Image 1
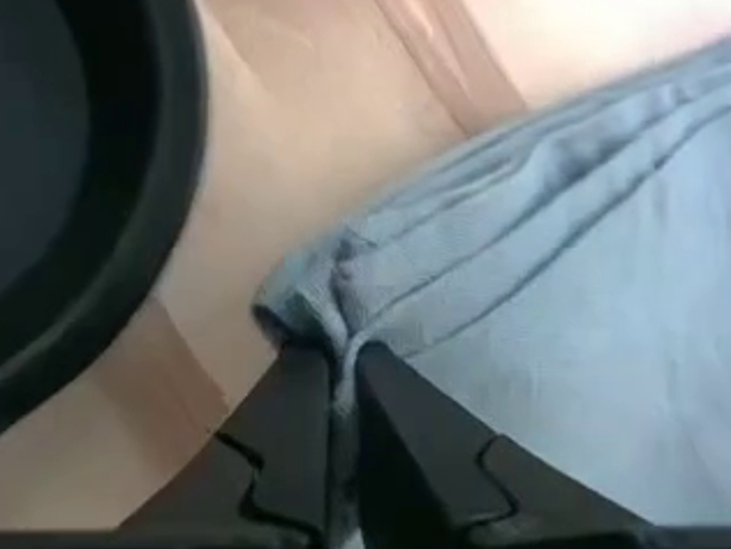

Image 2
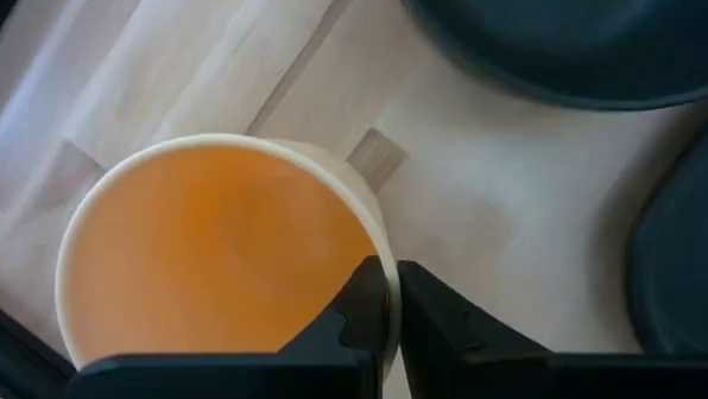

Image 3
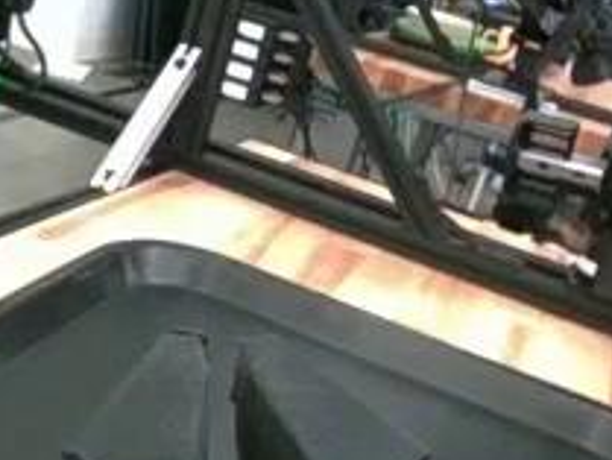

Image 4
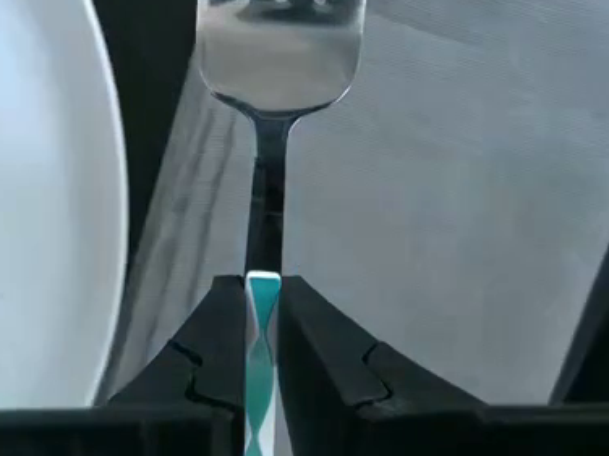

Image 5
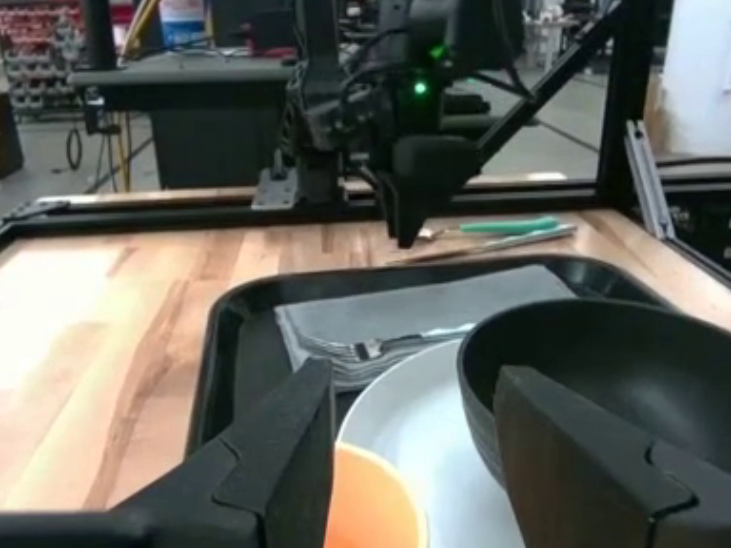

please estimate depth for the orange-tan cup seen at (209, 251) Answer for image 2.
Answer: 15.2 centimeters
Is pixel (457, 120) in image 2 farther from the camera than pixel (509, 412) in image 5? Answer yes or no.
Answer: yes
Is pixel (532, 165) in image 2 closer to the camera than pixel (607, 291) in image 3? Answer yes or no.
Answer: yes
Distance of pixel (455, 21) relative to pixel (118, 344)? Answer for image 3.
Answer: 177.6 centimeters
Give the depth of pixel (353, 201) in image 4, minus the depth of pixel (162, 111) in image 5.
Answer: -92.5 centimeters
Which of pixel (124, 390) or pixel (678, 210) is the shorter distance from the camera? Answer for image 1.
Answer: pixel (124, 390)
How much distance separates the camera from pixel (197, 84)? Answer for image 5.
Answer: 104.3 centimeters
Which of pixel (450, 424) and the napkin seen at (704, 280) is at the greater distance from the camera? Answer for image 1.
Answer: the napkin seen at (704, 280)
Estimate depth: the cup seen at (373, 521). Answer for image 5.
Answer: 21.6 centimeters
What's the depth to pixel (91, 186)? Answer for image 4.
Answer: 12.6 centimeters
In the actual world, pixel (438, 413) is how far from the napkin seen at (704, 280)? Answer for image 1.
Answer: 14.3 centimeters
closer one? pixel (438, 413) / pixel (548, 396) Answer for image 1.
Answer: pixel (438, 413)
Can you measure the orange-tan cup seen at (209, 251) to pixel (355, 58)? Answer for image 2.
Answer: 11.8 centimeters
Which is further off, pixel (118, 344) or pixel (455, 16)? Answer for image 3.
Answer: pixel (455, 16)
